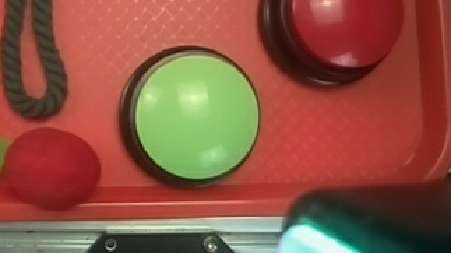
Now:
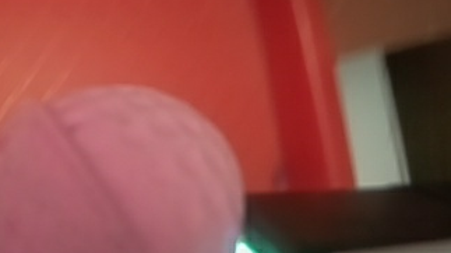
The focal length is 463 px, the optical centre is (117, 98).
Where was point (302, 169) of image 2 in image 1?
out of view
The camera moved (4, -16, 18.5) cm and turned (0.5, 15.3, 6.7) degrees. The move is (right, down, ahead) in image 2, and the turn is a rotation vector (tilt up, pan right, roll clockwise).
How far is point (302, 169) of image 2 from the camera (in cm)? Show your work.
Match in image 1: out of view, so can't triangulate
Depth by eye ≈ 15.8 cm
